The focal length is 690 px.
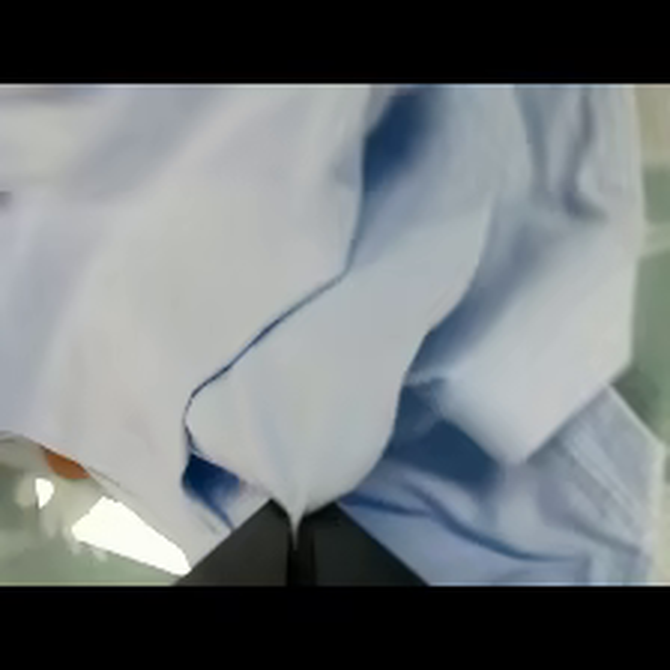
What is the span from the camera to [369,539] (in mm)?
155

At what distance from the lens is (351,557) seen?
0.143 meters

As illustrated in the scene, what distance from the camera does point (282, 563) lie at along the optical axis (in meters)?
0.146

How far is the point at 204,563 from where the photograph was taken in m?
0.140

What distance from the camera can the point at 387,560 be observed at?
0.469ft

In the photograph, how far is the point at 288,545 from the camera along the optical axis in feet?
0.521
